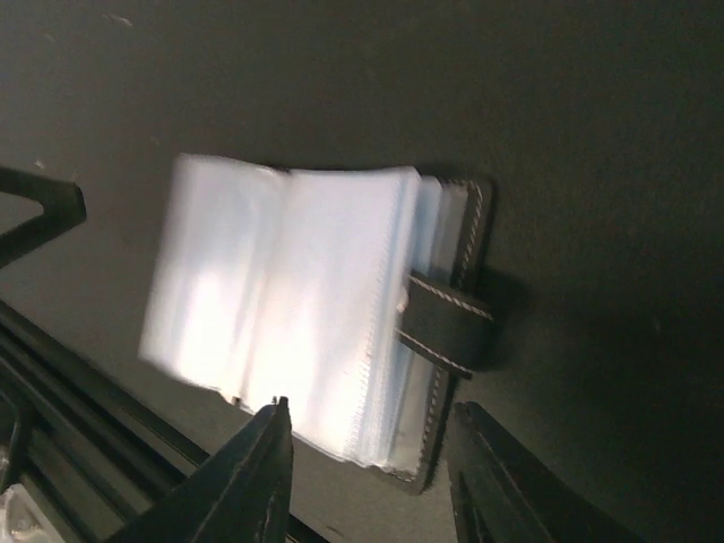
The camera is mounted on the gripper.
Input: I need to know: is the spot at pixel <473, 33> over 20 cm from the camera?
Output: no
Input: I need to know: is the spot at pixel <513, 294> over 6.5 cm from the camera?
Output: yes
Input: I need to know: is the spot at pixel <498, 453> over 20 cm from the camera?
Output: no
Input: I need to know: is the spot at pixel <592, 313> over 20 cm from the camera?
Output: no
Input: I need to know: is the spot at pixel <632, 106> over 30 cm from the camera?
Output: no
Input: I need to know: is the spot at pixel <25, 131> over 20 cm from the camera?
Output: yes
